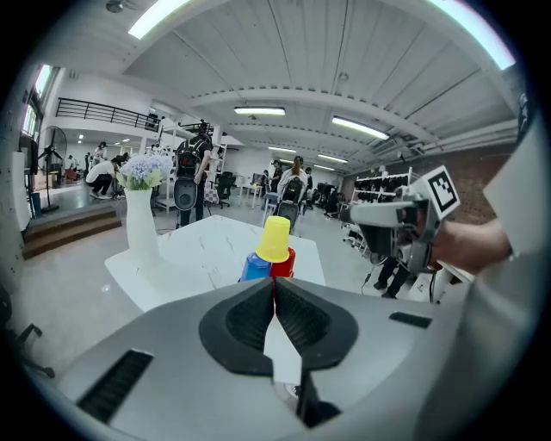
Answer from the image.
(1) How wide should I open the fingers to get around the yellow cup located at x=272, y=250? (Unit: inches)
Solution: 2.2 in
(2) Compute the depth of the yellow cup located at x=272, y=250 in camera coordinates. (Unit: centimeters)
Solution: Close to 24.8 cm.
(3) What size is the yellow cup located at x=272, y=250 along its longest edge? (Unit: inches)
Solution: It measures roughly 3.6 in.
